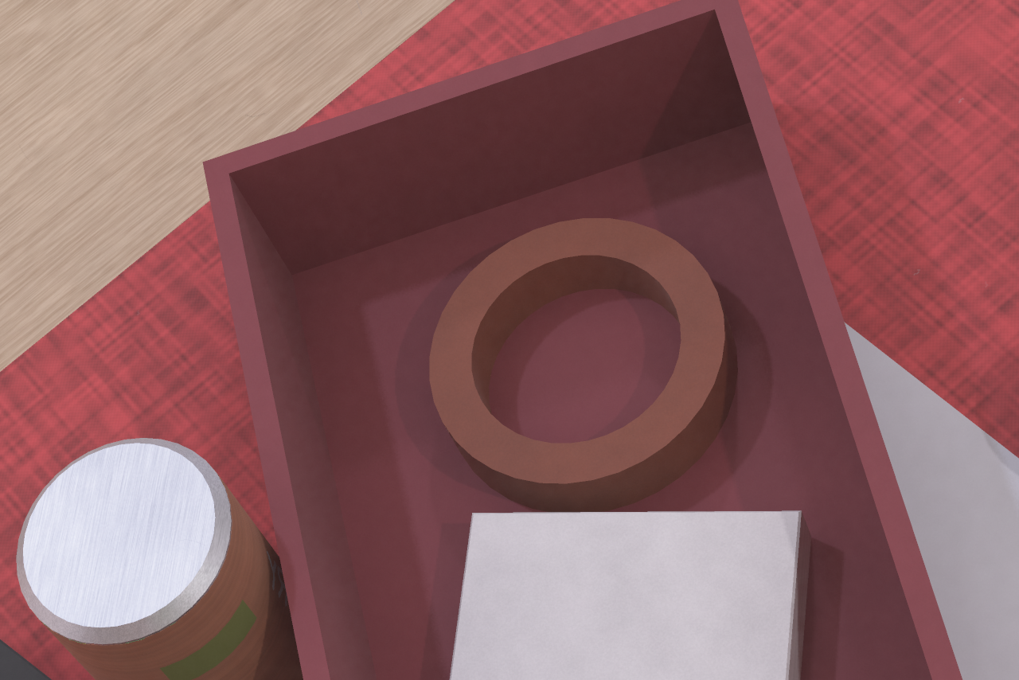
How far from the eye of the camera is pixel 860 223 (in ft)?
3.541

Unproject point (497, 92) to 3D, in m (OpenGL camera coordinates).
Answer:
(-0.004, 0.088, -1.061)

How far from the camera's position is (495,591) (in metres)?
1.014

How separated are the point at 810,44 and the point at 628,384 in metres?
0.157

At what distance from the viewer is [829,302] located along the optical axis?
0.977 metres

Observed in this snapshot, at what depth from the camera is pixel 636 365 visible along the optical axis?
3.507 ft

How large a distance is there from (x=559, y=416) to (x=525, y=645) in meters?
0.100

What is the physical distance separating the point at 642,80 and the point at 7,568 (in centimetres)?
29.5

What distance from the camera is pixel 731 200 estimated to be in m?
1.093

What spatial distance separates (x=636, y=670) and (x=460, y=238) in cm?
20.5

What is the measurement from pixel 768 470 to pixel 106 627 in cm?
23.9

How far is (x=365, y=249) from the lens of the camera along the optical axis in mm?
1123

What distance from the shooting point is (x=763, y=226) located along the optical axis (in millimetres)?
1084

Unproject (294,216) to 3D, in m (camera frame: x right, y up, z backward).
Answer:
(-0.079, 0.046, -1.096)

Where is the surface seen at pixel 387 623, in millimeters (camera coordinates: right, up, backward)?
(-43, -99, -1043)

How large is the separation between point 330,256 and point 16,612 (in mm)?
176

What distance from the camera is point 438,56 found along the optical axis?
116.6 centimetres

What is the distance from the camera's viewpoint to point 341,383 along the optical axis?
109.7cm

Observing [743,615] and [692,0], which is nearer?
[743,615]

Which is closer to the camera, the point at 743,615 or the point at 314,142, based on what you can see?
the point at 743,615
